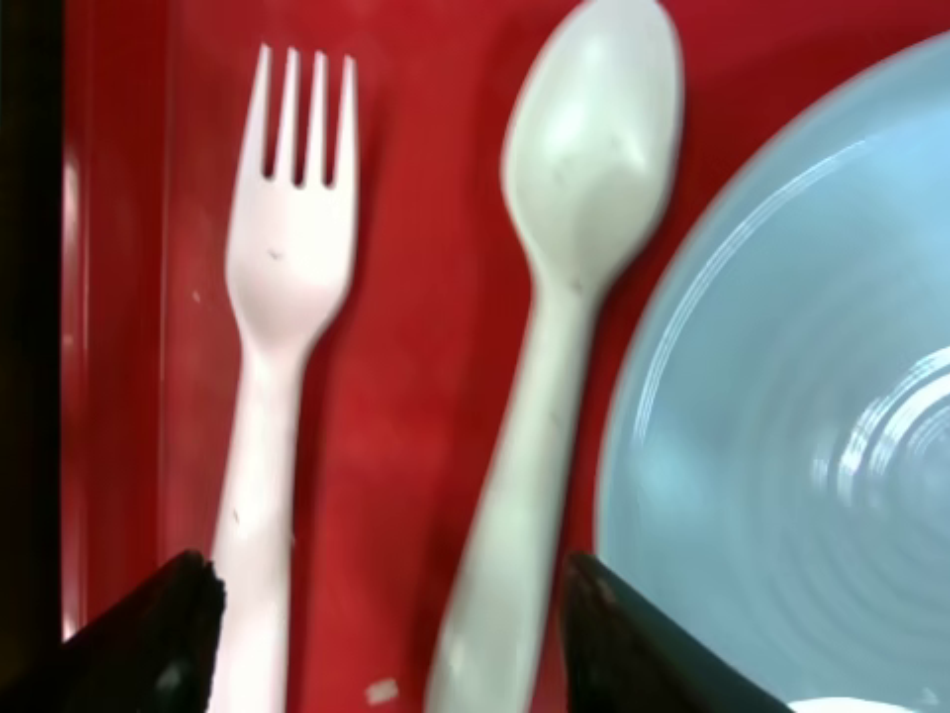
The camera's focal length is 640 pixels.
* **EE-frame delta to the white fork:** left: 0.019 metres; up: 0.037 metres; forward: 0.057 metres
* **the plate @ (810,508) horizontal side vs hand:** right
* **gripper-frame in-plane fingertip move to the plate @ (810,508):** right: 0.097 metres; down: 0.023 metres
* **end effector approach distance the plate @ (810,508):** 0.046 metres
